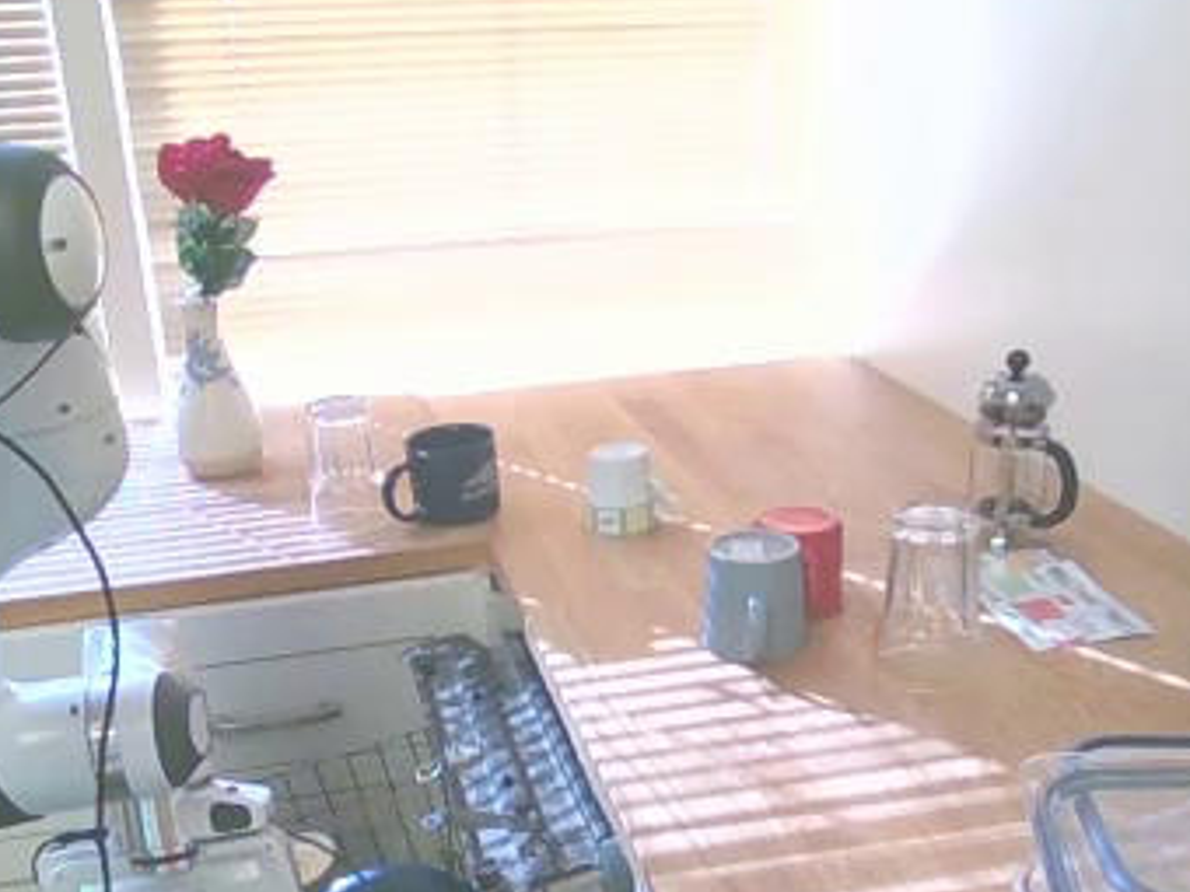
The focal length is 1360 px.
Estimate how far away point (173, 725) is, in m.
0.965
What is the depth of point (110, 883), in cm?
107.6
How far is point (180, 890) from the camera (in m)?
1.079
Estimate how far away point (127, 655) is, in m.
1.004
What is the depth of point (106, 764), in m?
0.953
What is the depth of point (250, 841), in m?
1.075
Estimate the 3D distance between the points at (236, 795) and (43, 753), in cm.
17.4
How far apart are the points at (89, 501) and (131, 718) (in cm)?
17.3
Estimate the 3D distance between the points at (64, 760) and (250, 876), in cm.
20.1
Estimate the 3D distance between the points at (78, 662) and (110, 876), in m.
0.173
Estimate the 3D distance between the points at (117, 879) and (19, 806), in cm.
14.9
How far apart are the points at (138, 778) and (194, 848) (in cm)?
12.8
